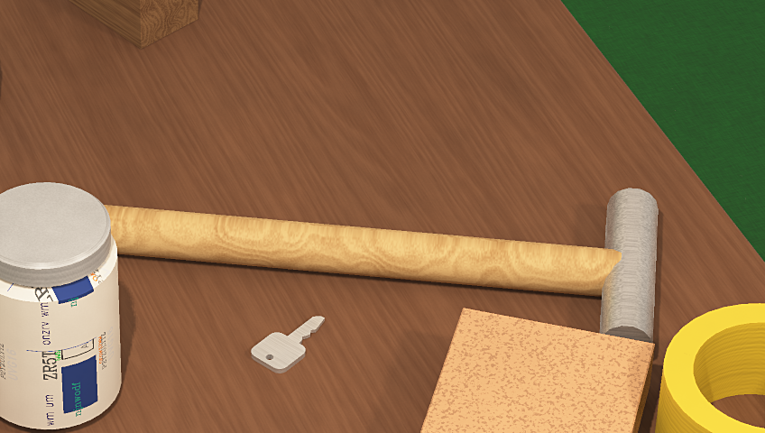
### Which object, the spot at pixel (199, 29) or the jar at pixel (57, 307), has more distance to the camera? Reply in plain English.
Probably the spot at pixel (199, 29).

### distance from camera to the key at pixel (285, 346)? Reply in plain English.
Maybe 1.50 m.

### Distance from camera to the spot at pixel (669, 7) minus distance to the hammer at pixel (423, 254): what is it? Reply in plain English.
About 1.77 m further away.

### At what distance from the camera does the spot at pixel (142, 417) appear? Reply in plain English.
The spot at pixel (142, 417) sits about 1.46 m away.

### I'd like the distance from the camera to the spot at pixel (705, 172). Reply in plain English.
That's 3.07 m.

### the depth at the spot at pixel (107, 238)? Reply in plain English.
Approximately 1.40 m.

